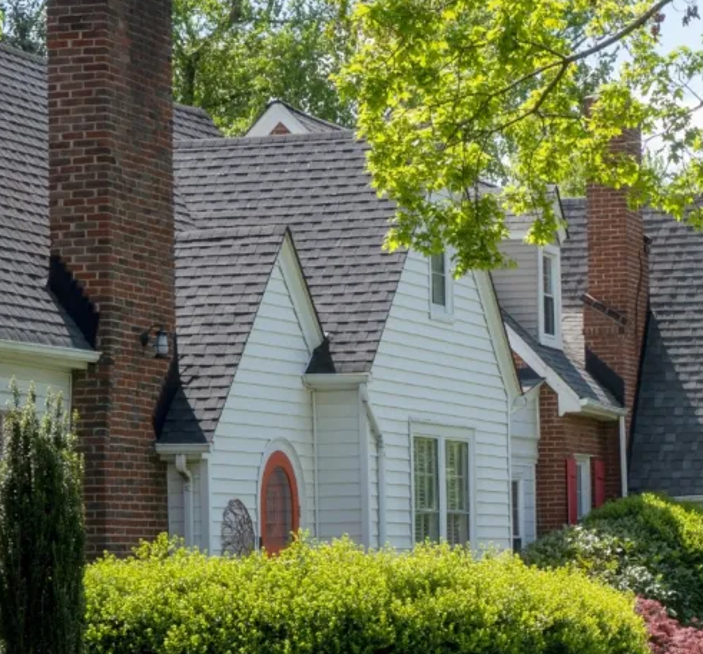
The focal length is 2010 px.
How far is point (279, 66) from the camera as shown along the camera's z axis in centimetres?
4391

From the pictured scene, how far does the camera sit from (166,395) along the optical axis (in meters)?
19.3

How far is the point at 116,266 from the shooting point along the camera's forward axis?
18617mm

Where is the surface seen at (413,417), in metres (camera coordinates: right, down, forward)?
(0.69, 1.02, 22.67)

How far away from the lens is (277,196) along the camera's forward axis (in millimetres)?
22958

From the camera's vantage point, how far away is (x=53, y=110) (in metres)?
18.8

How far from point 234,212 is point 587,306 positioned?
1018cm

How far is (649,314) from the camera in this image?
3225cm

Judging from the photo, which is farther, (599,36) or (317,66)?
(317,66)

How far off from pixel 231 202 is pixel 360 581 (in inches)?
287

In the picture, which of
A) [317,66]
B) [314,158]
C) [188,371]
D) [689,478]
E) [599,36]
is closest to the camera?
[599,36]

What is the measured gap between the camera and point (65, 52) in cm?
1889

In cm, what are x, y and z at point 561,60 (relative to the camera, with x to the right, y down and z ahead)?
(133, -168, 1278)

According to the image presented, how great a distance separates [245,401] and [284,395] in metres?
1.02

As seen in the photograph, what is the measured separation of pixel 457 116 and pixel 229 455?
23.6ft

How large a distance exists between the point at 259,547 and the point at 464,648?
4.70 metres

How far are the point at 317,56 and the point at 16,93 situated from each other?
23.5 meters

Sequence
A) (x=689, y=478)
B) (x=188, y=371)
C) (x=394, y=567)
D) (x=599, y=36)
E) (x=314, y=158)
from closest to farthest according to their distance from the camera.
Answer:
(x=599, y=36), (x=394, y=567), (x=188, y=371), (x=314, y=158), (x=689, y=478)

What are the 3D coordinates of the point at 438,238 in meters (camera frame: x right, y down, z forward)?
(0.61, -0.61, 13.99)

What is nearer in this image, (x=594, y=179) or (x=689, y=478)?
(x=594, y=179)

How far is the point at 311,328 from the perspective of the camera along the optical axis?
2151 cm

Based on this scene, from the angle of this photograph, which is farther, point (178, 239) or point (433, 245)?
point (178, 239)

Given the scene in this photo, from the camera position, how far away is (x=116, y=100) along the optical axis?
61.9 feet
